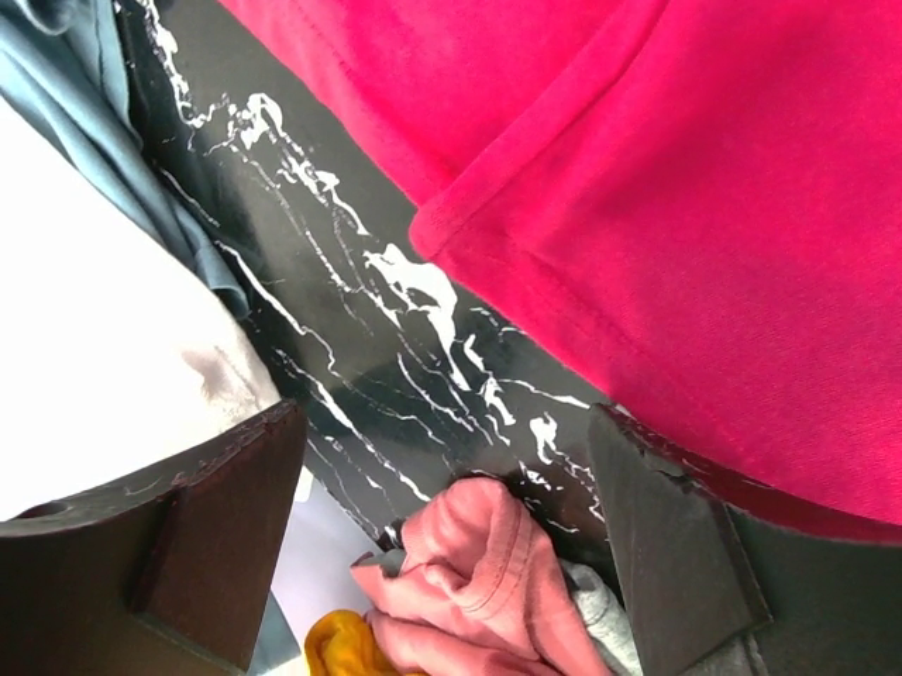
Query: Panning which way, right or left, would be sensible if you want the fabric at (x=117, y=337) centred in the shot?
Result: Left
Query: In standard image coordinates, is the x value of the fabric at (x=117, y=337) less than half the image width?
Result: Yes
